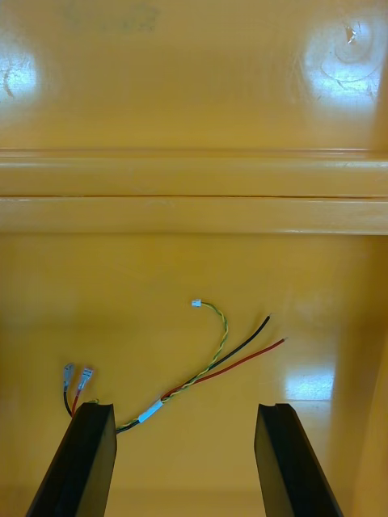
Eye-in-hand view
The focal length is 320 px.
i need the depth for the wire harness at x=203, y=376 around 22.8 cm
